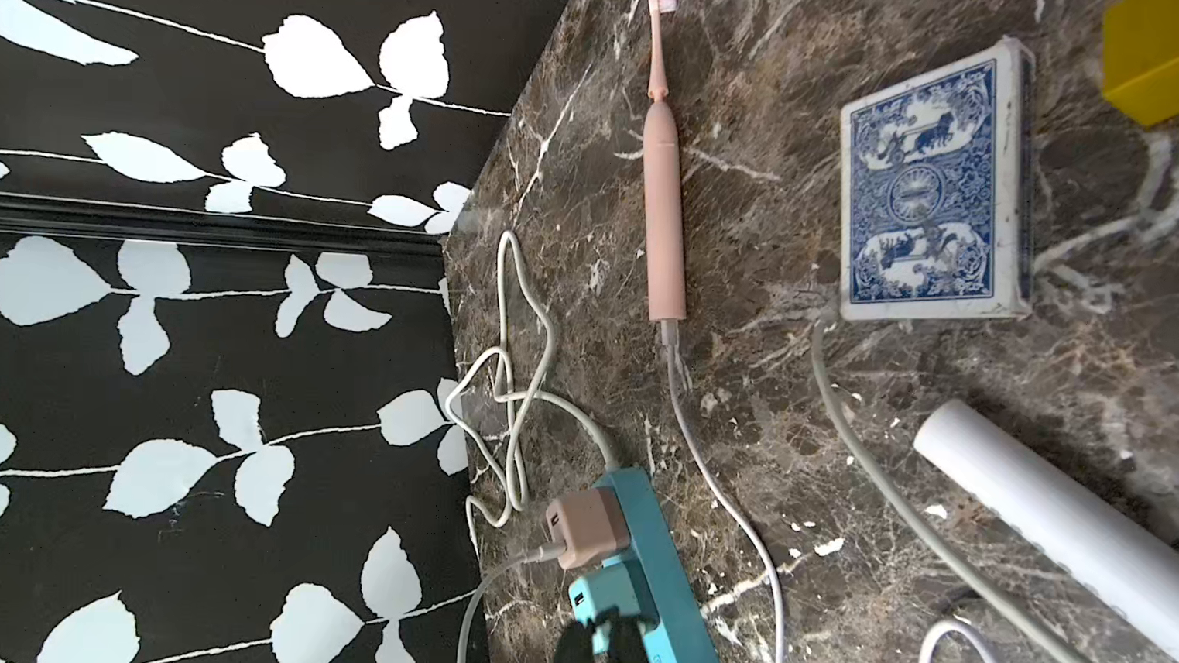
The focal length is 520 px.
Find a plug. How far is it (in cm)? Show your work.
Pixel: (584, 516)
Edges: (552, 539), (622, 514)
Apparent size = sqrt((622 - 552)**2 + (539 - 514)**2) = 74 px
True size ~ 5.0 cm
Depth = focal length * true size / apparent size = 520 * 5.0 / 74 = 35.1 cm
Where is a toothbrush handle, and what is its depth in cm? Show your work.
Pixel: (662, 141)
Edges: (659, 100), (667, 319)
Apparent size = sqrt((667 - 659)**2 + (319 - 100)**2) = 219 px
True size ~ 13.6 cm
Depth = focal length * true size / apparent size = 520 * 13.6 / 219 = 32.3 cm
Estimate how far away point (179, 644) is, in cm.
56.6
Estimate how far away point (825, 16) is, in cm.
26.2
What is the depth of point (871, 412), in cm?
24.4
